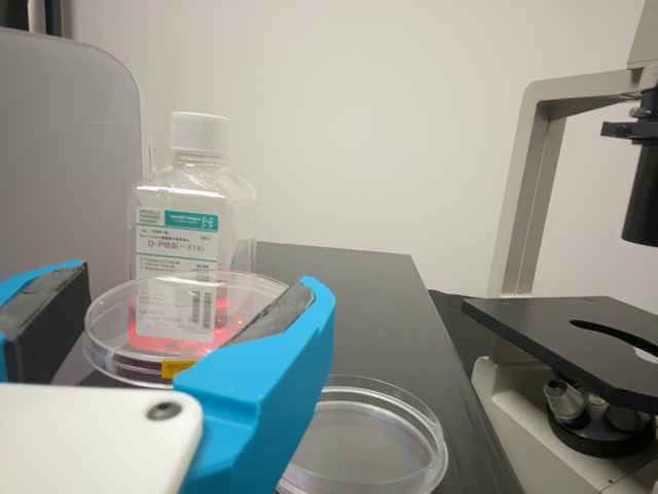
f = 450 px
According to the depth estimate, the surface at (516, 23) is 99.6 cm from the camera.
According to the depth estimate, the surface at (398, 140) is 107.9 cm from the camera.
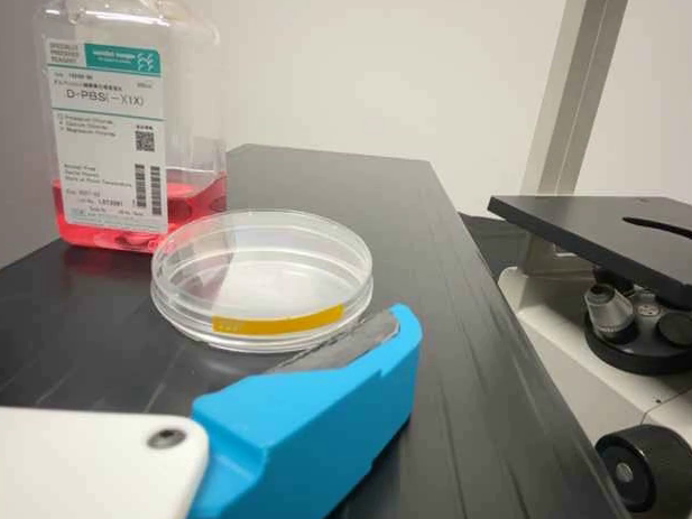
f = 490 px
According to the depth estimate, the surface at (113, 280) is 23.5 cm from the camera.
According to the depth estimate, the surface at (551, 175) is 41.5 cm from the camera.
